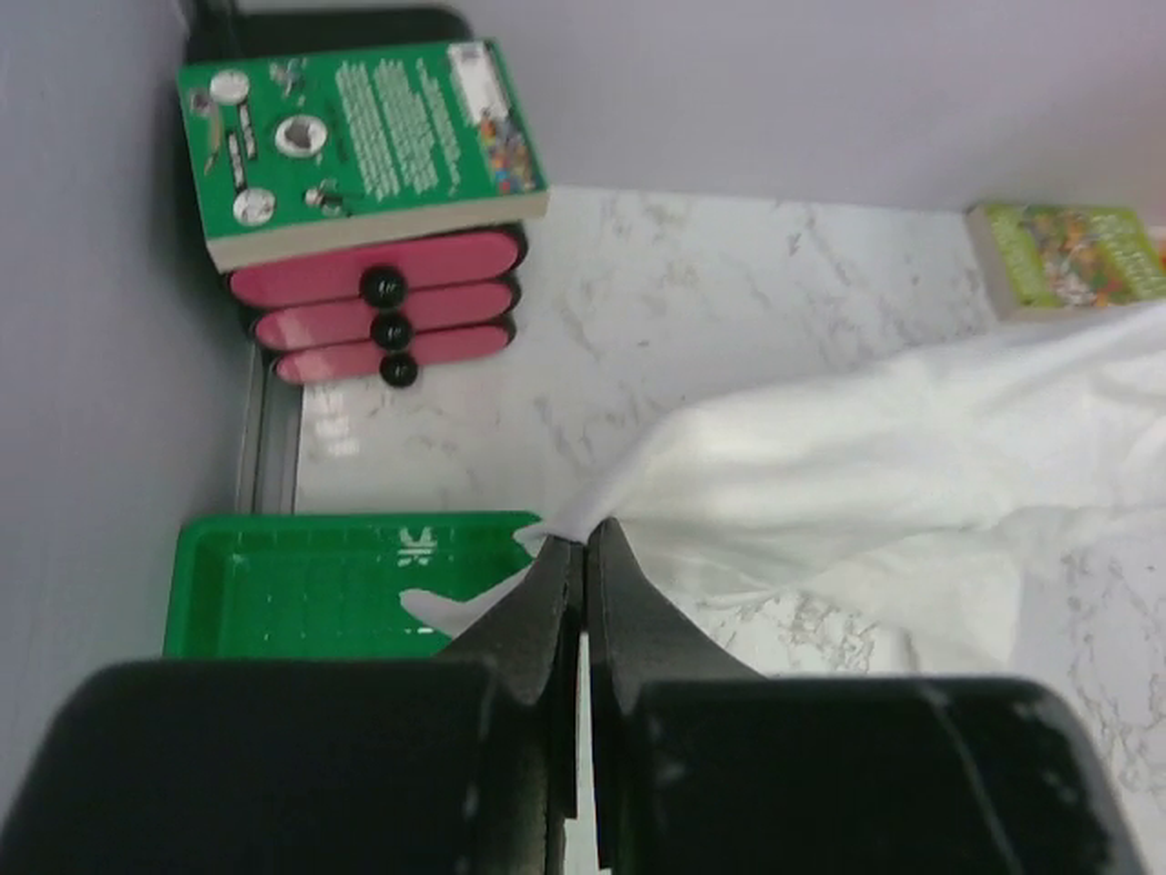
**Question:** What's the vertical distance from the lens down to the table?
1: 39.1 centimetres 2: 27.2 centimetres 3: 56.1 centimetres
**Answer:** 3

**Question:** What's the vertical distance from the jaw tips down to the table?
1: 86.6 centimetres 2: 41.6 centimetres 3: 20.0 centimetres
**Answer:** 2

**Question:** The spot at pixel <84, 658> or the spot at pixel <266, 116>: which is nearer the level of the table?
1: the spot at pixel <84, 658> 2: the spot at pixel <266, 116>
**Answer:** 1

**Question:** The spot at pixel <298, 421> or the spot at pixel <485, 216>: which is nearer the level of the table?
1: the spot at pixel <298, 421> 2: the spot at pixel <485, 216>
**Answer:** 1

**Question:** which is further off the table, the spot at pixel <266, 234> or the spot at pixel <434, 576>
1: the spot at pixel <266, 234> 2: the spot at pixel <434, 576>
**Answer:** 1

